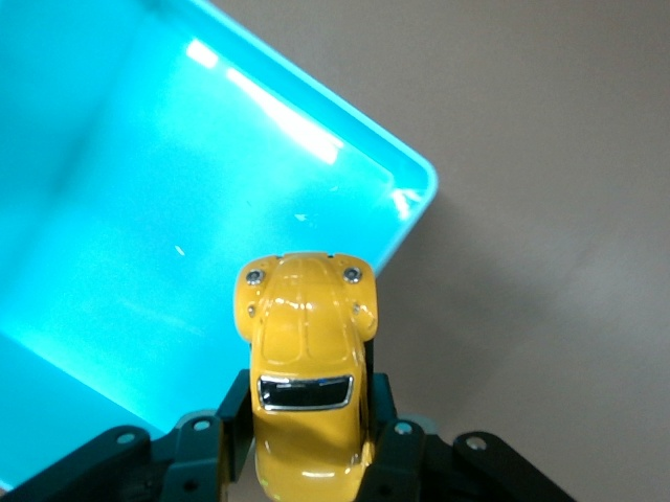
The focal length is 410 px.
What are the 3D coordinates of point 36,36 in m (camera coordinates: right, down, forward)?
(-0.172, -0.125, 0.230)

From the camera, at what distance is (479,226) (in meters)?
0.317

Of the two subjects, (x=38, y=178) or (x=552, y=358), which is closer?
(x=38, y=178)

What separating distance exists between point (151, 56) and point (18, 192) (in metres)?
0.137

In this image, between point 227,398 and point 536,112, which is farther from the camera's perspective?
point 536,112

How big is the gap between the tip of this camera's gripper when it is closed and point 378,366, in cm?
18.7

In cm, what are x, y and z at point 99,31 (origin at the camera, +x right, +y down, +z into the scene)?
(-15.8, -14.9, 26.7)

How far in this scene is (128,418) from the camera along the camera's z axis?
1.156 feet

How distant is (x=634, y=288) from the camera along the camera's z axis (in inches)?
12.73

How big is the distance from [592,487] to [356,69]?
16.18 inches

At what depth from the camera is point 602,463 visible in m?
0.355

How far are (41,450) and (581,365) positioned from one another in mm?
425

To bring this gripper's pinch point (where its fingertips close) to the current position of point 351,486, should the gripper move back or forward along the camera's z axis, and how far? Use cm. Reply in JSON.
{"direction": "back", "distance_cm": 3.3}

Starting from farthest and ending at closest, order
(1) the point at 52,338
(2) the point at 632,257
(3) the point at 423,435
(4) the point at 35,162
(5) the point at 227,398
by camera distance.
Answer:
(1) the point at 52,338
(2) the point at 632,257
(4) the point at 35,162
(5) the point at 227,398
(3) the point at 423,435

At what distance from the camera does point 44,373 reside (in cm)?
34.1

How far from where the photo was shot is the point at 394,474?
0.090m

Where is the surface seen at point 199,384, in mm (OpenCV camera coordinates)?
(-121, 112, 352)

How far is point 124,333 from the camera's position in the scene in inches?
13.61

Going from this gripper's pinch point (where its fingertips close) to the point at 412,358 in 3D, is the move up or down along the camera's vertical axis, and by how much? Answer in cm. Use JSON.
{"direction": "down", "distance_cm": 2.4}

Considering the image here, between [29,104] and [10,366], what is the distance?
0.702 feet

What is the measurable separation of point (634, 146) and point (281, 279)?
1.007 feet

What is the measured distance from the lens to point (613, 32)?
0.287m

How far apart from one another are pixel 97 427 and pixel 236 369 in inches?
4.70

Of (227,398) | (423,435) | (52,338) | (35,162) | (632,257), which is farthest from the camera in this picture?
(52,338)

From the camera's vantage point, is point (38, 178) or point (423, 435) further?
point (38, 178)

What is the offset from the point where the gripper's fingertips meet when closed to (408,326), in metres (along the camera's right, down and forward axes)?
(0.069, -0.003, 0.171)

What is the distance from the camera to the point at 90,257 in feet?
1.092
